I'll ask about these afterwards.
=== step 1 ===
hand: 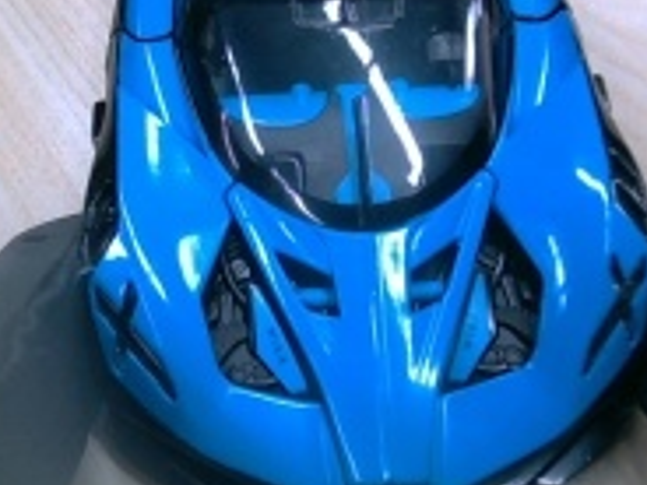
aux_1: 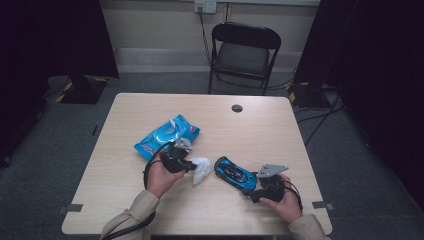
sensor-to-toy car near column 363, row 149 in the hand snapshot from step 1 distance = 8.1cm
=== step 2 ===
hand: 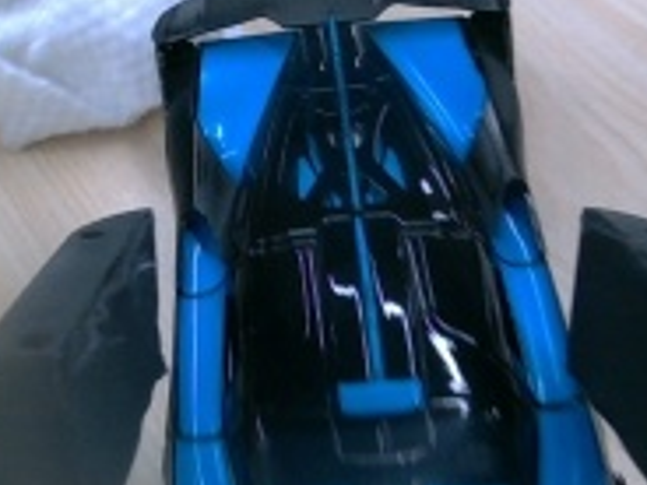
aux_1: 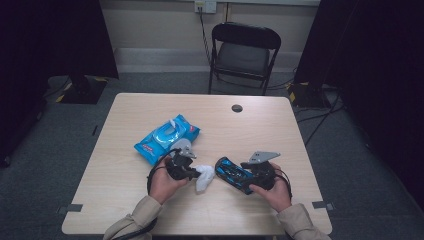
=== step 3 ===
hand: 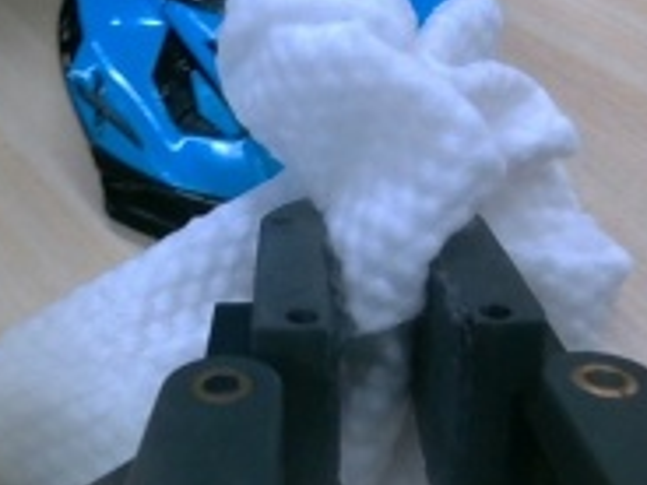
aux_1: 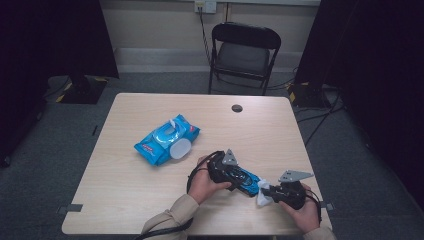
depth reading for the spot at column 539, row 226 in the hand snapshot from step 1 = 7.9cm
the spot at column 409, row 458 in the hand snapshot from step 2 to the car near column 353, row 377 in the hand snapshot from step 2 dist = 1.3cm
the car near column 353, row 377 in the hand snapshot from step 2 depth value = 10.9cm
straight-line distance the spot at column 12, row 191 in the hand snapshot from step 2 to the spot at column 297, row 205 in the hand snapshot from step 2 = 7.6cm
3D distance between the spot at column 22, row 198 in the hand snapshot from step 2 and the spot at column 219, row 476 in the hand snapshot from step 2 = 8.8cm
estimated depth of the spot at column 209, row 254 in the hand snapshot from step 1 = 7.8cm
